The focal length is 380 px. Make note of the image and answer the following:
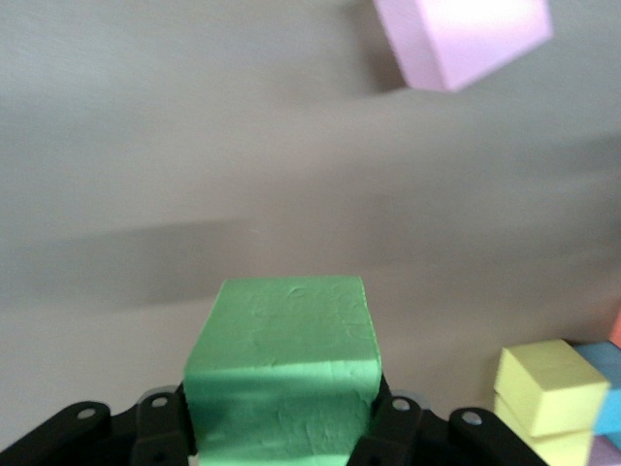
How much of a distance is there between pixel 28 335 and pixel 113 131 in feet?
0.616

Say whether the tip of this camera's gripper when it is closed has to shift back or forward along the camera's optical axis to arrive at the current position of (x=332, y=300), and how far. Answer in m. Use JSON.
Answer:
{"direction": "back", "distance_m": 0.019}

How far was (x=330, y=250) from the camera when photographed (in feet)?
1.006

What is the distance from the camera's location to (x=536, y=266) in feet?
1.119

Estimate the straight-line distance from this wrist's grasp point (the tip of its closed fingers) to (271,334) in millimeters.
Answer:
49

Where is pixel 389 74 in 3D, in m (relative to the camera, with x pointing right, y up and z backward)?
(0.052, 0.111, -0.255)

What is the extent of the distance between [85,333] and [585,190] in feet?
1.427

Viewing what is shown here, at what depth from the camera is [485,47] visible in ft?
0.655

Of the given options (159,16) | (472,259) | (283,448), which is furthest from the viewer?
(472,259)

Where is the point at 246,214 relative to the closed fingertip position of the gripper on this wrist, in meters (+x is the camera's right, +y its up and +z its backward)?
(-0.040, 0.080, -0.120)

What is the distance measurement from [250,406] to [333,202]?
7.69 inches

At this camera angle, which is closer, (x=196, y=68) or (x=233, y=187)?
(x=196, y=68)

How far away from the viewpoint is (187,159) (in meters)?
0.262

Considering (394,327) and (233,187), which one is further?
(394,327)

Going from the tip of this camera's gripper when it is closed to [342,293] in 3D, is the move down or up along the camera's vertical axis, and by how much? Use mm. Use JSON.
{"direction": "up", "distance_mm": 40}

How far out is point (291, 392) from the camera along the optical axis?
0.113m

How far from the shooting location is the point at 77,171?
25.5cm

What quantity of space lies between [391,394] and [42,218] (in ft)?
0.885

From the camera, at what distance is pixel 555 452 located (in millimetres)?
362

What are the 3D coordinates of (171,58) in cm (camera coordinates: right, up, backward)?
(-8.9, 11.2, -23.5)

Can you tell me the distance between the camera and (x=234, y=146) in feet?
0.860

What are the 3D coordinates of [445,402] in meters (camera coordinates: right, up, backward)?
(0.143, -0.178, -0.403)

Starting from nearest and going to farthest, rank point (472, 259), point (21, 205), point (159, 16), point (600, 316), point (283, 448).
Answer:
1. point (283, 448)
2. point (159, 16)
3. point (21, 205)
4. point (472, 259)
5. point (600, 316)

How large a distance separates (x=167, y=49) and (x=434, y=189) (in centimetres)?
21.2

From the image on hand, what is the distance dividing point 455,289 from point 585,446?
8.33 inches

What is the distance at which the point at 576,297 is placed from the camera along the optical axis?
0.364 metres
